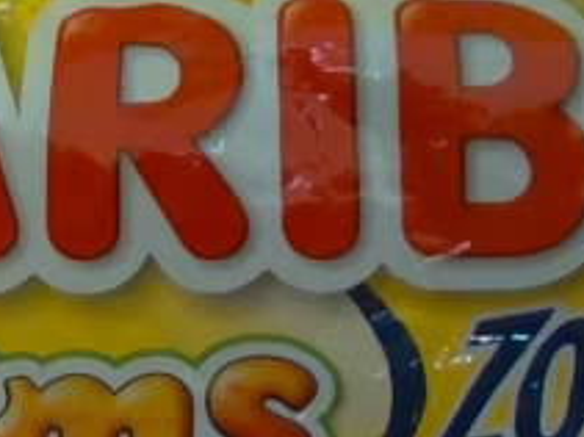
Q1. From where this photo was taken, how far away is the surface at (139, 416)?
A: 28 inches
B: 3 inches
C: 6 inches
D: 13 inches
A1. B

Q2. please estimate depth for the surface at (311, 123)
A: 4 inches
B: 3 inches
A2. B

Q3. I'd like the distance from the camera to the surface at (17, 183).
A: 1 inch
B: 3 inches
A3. B

